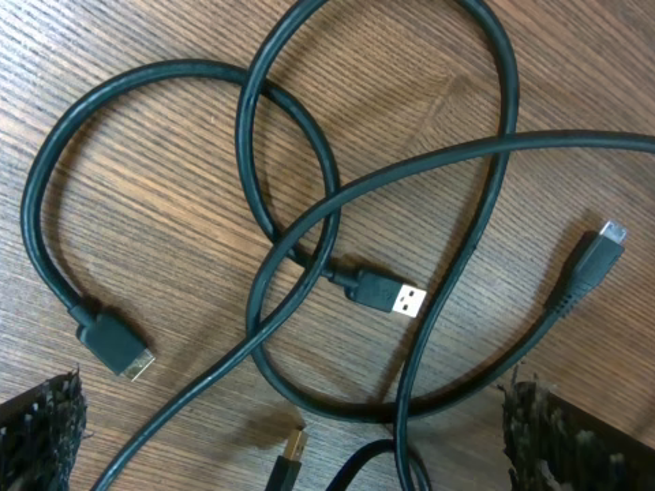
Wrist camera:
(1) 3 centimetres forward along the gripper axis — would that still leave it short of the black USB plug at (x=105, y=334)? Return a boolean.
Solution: True
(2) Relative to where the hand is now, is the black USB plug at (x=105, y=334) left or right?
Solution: Left
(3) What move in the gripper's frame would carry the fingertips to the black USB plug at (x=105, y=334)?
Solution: Left by 6.7 centimetres, down by 2.3 centimetres and forward by 5.4 centimetres
